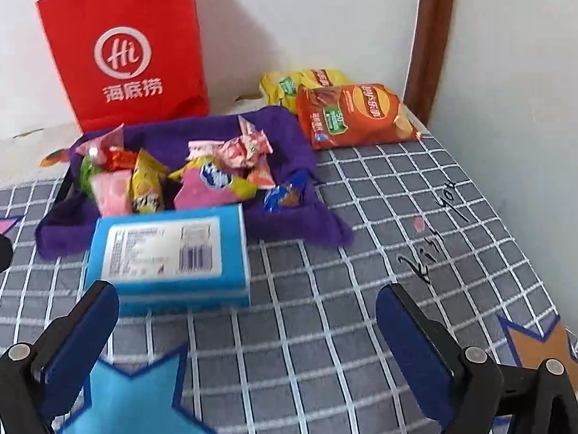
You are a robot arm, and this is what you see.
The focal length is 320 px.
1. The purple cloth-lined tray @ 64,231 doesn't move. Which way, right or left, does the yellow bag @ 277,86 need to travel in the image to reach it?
Left
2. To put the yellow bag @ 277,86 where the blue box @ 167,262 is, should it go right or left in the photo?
Left
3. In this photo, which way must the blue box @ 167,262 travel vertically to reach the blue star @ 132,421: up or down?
Down
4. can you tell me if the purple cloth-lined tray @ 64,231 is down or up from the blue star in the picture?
Up
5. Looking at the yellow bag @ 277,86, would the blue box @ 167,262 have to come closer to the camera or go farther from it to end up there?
Farther
